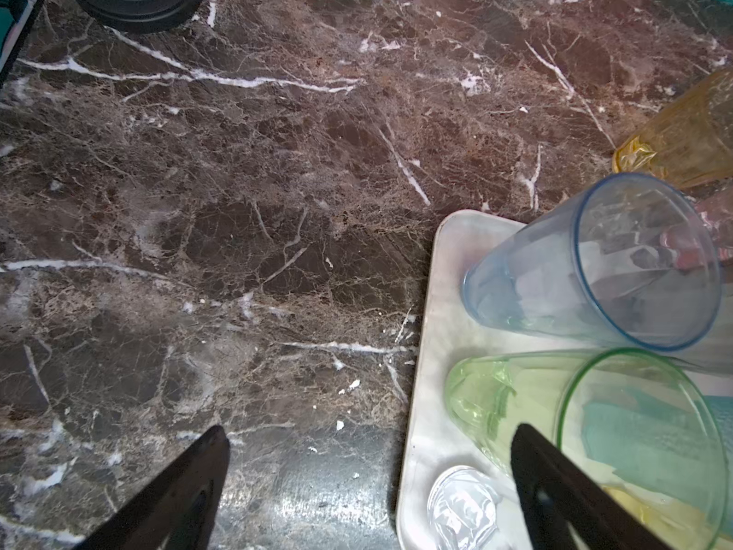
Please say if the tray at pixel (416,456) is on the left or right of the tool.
Right
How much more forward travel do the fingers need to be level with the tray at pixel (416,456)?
About 9.3cm
